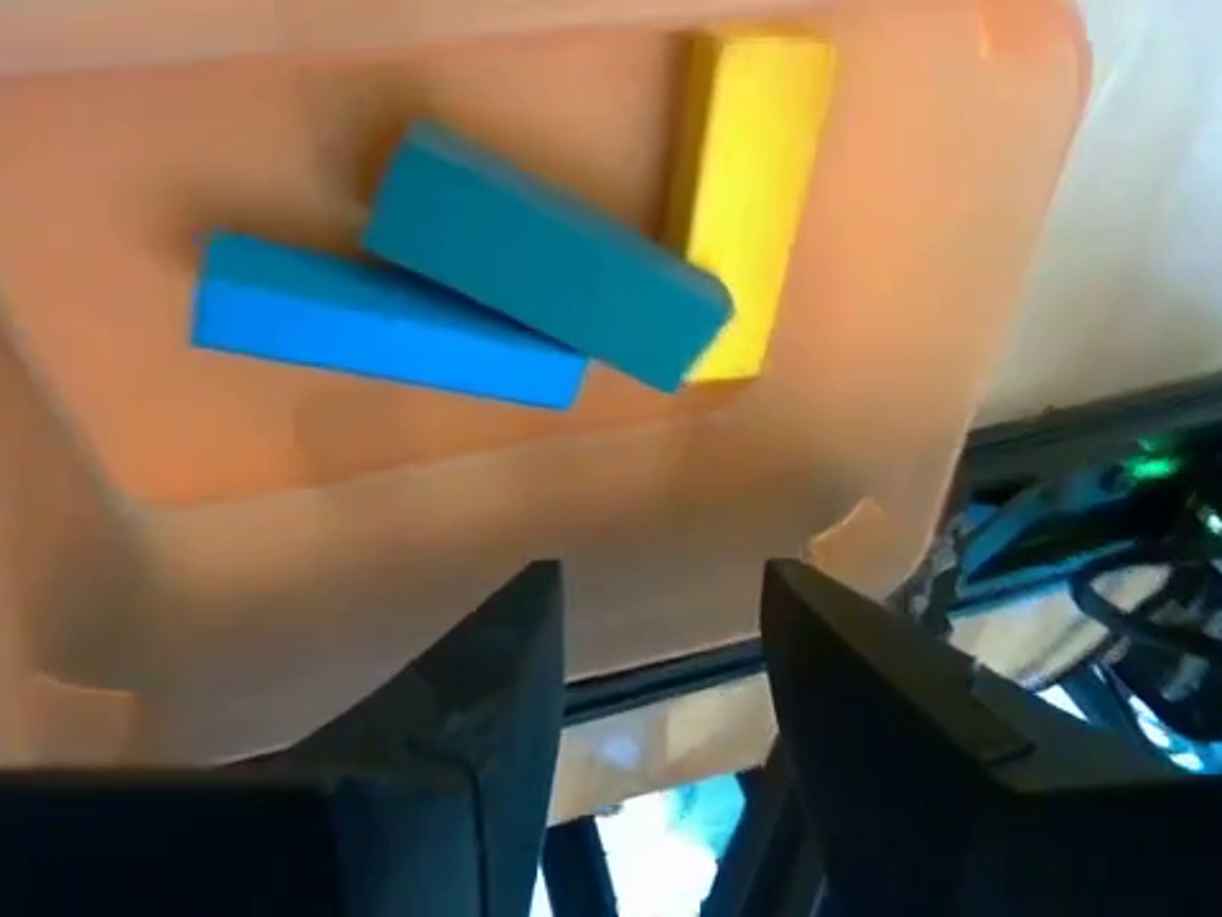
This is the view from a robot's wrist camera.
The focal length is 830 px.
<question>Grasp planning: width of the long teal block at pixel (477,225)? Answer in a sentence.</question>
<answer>The physical width of the long teal block at pixel (477,225) comes out to 0.026 m.</answer>
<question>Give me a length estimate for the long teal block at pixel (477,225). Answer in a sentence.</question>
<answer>The object referred to as the long teal block at pixel (477,225) is roughly 0.071 m long.</answer>
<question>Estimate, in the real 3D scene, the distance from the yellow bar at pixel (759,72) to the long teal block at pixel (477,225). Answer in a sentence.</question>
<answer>The straight-line distance between the yellow bar at pixel (759,72) and the long teal block at pixel (477,225) is 0.060 m.</answer>
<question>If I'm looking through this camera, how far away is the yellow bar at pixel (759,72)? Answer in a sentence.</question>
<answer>The camera depth at the yellow bar at pixel (759,72) is 0.155 m.</answer>
